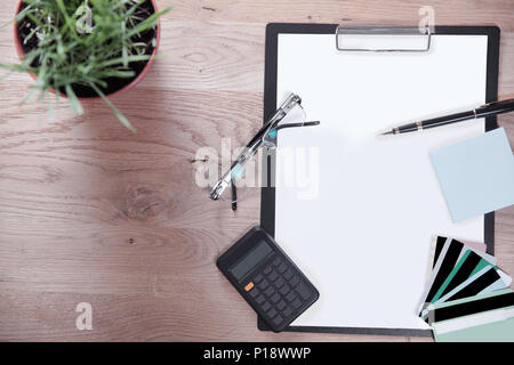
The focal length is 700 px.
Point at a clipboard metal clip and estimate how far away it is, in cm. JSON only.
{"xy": [383, 39], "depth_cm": 69.3}
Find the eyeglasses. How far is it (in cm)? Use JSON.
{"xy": [250, 151], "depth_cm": 69.6}
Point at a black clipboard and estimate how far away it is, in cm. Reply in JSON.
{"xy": [271, 110], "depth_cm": 69.9}
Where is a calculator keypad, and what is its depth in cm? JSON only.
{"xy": [279, 291], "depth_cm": 70.6}
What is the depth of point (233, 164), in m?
0.701
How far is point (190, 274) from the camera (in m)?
0.713
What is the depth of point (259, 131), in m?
0.694
